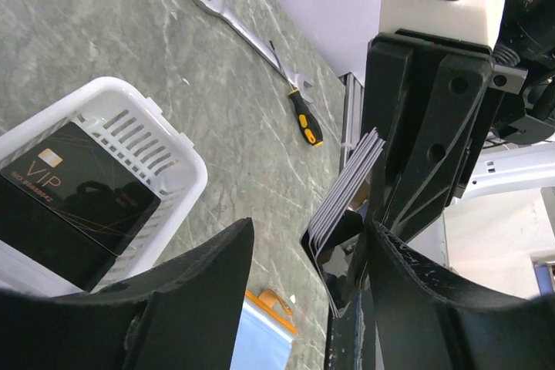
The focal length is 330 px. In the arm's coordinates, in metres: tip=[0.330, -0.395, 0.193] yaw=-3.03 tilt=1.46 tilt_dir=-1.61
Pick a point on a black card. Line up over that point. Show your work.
Black card: at (67, 173)
Going straight down, the gripper lands at: (308, 226)
Offset right in the picture ≈ -0.061 m
Offset up in the picture ≈ 0.058 m
Picture right, in the arm's axes = (cos(yaw), sin(yaw)) = (cos(-3.03), sin(-3.03)) = (-0.994, -0.111)
Picture up, in the arm's axes = (-sin(yaw), cos(yaw)) = (0.111, -0.994)
Move = offset right · picture right + offset up · picture up = -0.061 · (-0.994, -0.111) + 0.058 · (0.111, -0.994) = (0.067, -0.051) m
Target = tip + move = (0.330, -0.395) + (0.067, -0.051) = (0.397, -0.446) m
Distance to move = √(0.067² + (-0.051)²) = 0.084 m
Already lined up (within 0.02 m)? 0.084 ≥ 0.02, so no
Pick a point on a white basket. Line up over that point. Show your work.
White basket: at (105, 107)
Going straight down, the gripper lands at: (308, 226)
Offset right in the picture ≈ -0.057 m
Offset up in the picture ≈ 0.112 m
Picture right, in the arm's axes = (cos(yaw), sin(yaw)) = (cos(-3.03), sin(-3.03)) = (-0.994, -0.111)
Picture up, in the arm's axes = (-sin(yaw), cos(yaw)) = (0.111, -0.994)
Move = offset right · picture right + offset up · picture up = -0.057 · (-0.994, -0.111) + 0.112 · (0.111, -0.994) = (0.069, -0.105) m
Target = tip + move = (0.330, -0.395) + (0.069, -0.105) = (0.399, -0.500) m
Distance to move = √(0.069² + (-0.105)²) = 0.126 m
Already lined up (within 0.02 m)? 0.126 ≥ 0.02, so no
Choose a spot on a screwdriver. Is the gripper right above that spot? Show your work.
Screwdriver: at (307, 123)
Going straight down, the gripper lands at: (308, 226)
Offset right in the picture ≈ 0.177 m
Offset up in the picture ≈ 0.250 m
Picture right, in the arm's axes = (cos(yaw), sin(yaw)) = (cos(-3.03), sin(-3.03)) = (-0.994, -0.111)
Picture up, in the arm's axes = (-sin(yaw), cos(yaw)) = (0.111, -0.994)
Move = offset right · picture right + offset up · picture up = 0.177 · (-0.994, -0.111) + 0.250 · (0.111, -0.994) = (-0.148, -0.268) m
Target = tip + move = (0.330, -0.395) + (-0.148, -0.268) = (0.182, -0.663) m
Distance to move = √((-0.148)² + (-0.268)²) = 0.306 m
Lined up (within 0.02 m)? 0.306 ≥ 0.02, so no
